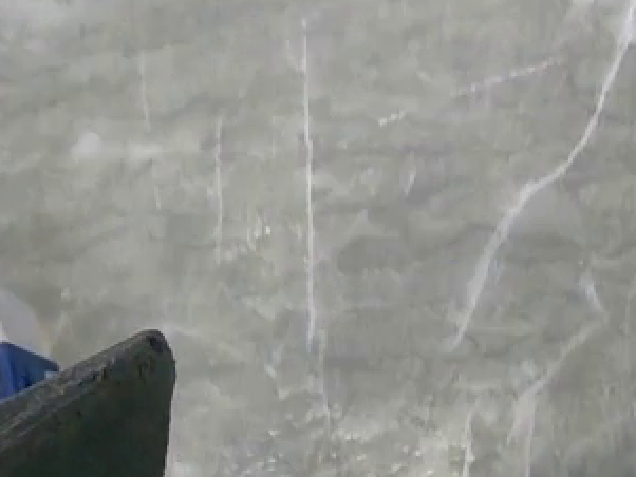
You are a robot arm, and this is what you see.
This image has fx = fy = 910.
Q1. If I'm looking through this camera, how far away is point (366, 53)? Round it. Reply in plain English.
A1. Its depth is about 10 inches.

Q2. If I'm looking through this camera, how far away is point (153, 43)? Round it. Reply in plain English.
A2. Its depth is about 10 inches.

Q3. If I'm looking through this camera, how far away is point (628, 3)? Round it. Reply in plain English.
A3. Its depth is about 9 inches.

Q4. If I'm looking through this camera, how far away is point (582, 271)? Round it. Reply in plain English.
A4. Its depth is about 8 inches.

